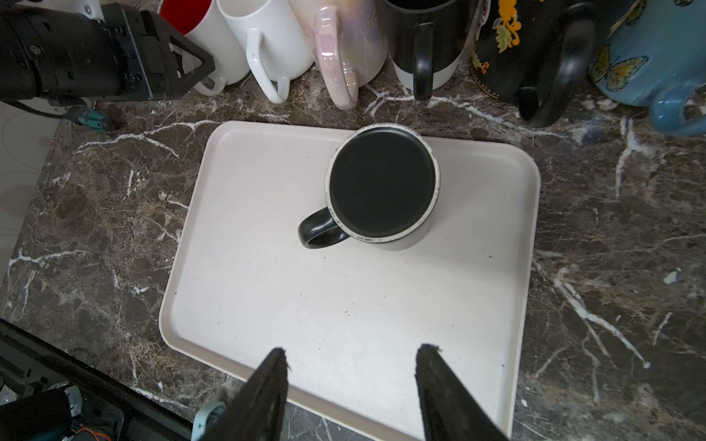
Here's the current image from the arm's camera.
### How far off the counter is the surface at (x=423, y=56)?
about 8.6 cm

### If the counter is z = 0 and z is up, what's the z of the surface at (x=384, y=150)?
about 9.8 cm

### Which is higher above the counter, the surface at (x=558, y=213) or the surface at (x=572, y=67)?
the surface at (x=572, y=67)

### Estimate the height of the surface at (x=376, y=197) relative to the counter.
about 9.7 cm

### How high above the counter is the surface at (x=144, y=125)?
about 0.0 cm

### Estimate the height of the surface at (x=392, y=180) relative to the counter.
about 9.7 cm

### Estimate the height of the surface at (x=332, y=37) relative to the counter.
about 9.9 cm

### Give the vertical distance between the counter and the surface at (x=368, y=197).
about 9.7 cm

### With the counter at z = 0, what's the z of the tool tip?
about 16.0 cm

